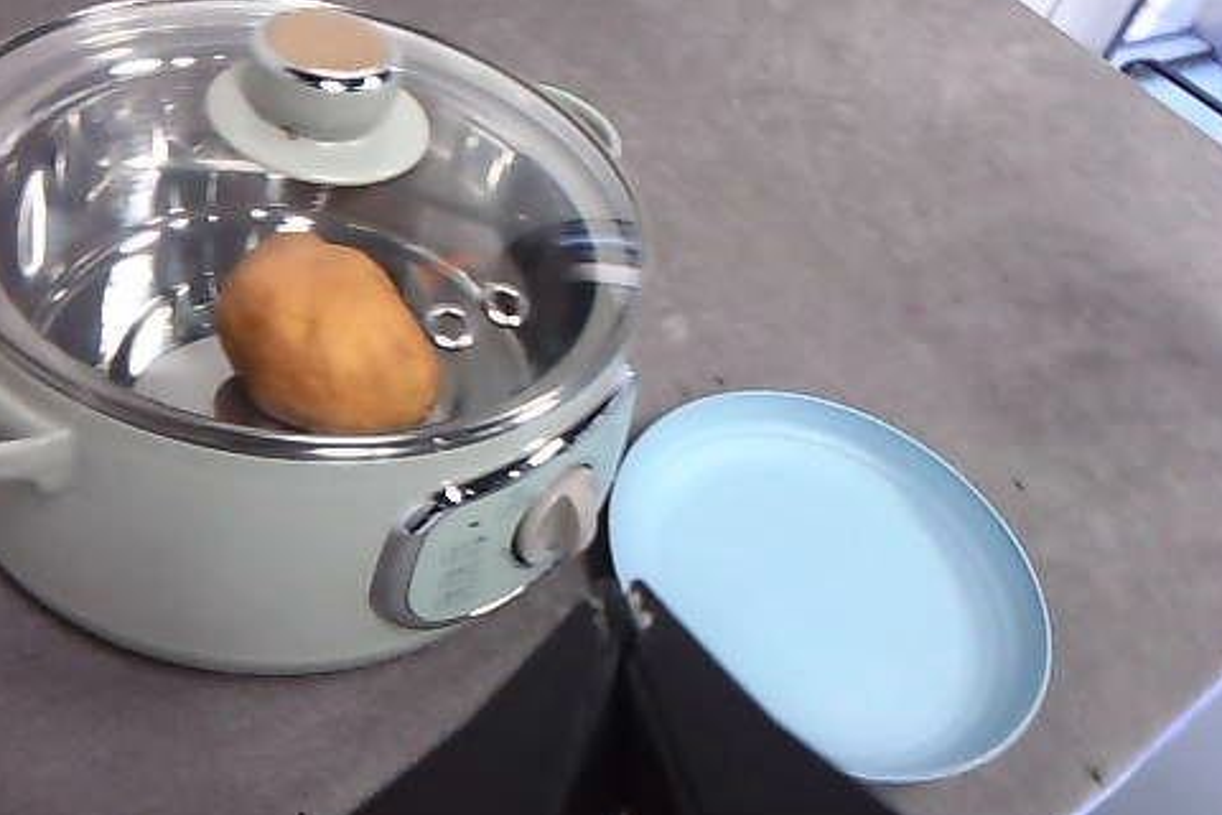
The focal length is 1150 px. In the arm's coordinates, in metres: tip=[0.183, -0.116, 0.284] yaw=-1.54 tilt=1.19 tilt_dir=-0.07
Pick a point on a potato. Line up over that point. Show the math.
Potato: at (324, 337)
Where the gripper would land: below the image
Error right in the image ≈ -0.062 m
Error up in the image ≈ 0.223 m
Image right, in the arm's axes = (cos(yaw), sin(yaw)) = (cos(-1.54), sin(-1.54)) = (0.031, -1.000)
Image up, in the arm's axes = (-sin(yaw), cos(yaw)) = (1.000, 0.031)
Move = error right * image right + error up * image up = -0.062 * (0.031, -1.000) + 0.223 * (1.000, 0.031) = (0.221, 0.069) m
Target = tip + move = (0.183, -0.116) + (0.221, 0.069) = (0.404, -0.047) m
Length of the move = sqrt(0.221^2 + 0.069^2) = 0.232 m
Lined up already (within 0.02 m)? 0.232 >= 0.02, so no
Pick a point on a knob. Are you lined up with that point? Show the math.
Knob: at (327, 59)
Where the gripper would land: below the image
Error right in the image ≈ -0.072 m
Error up in the image ≈ 0.248 m
Image right, in the arm's axes = (cos(yaw), sin(yaw)) = (cos(-1.54), sin(-1.54)) = (0.031, -1.000)
Image up, in the arm's axes = (-sin(yaw), cos(yaw)) = (1.000, 0.031)
Move = error right * image right + error up * image up = -0.072 * (0.031, -1.000) + 0.248 * (1.000, 0.031) = (0.246, 0.080) m
Target = tip + move = (0.183, -0.116) + (0.246, 0.080) = (0.429, -0.036) m
Length of the move = sqrt(0.246^2 + 0.080^2) = 0.259 m
Lined up (within 0.02 m)? 0.259 >= 0.02, so no
